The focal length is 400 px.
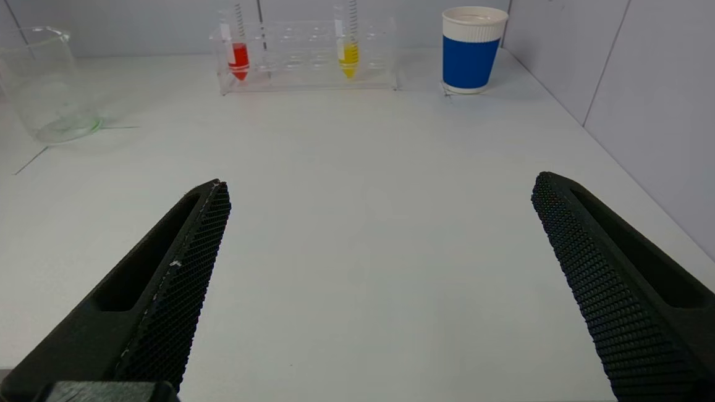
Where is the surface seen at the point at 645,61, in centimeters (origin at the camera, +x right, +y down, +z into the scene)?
(25.1, -12.2, 35.4)

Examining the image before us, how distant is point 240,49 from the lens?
0.519 m

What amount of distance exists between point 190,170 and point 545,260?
1.067ft

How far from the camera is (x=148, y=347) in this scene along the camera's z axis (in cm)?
7.4

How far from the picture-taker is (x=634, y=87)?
368 mm

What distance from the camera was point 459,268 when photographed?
11.25 inches

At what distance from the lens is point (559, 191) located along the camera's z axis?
4.39 inches

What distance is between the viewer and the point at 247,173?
1.269ft

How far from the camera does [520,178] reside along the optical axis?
37.4 cm

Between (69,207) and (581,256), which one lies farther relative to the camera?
(69,207)

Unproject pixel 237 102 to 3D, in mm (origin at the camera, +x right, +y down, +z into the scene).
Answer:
(-155, -128, 518)

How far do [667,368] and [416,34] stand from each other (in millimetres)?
671

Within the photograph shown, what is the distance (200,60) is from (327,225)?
47.0 cm

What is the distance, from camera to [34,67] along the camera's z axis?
0.396 m

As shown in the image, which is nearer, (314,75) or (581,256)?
(581,256)

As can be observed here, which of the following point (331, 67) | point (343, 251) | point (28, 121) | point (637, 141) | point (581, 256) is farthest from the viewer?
point (331, 67)

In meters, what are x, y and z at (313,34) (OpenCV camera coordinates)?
(-0.072, -0.273, 0.659)

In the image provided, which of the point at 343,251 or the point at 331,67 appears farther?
the point at 331,67

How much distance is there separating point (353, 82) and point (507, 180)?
265 millimetres

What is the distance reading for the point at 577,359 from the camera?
0.753ft

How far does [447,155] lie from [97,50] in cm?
63.6

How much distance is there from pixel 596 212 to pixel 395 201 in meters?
0.249

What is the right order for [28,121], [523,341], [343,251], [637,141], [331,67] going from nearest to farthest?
[523,341] < [343,251] < [637,141] < [28,121] < [331,67]
